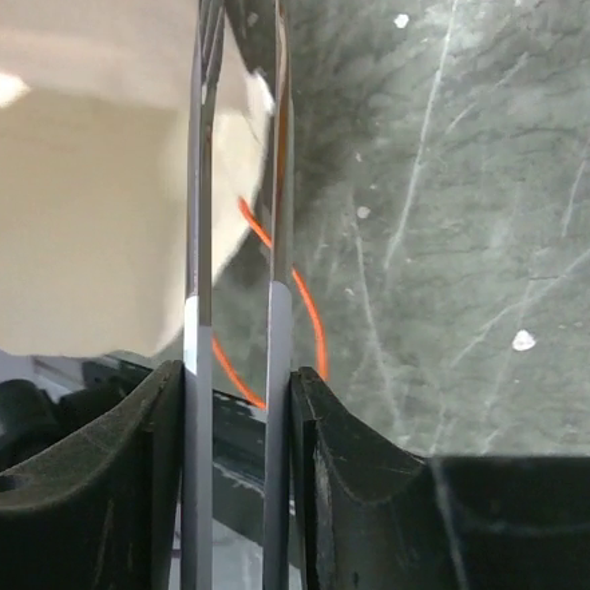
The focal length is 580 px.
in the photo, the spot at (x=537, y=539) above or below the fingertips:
below
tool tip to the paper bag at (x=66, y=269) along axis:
14.7 centimeters
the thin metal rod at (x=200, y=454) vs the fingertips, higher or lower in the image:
lower
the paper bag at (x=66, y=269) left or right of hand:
left
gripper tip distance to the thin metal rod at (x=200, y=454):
3.1 centimeters
